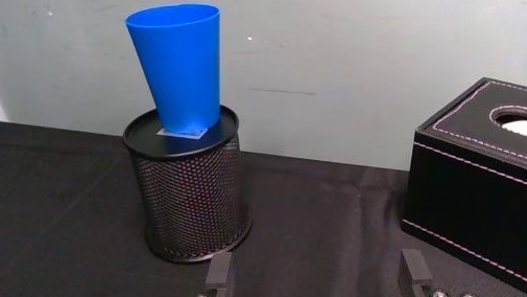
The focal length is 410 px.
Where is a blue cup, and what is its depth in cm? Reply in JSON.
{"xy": [174, 37], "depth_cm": 25.4}
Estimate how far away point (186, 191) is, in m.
0.283
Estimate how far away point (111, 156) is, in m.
0.454
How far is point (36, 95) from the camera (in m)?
0.903
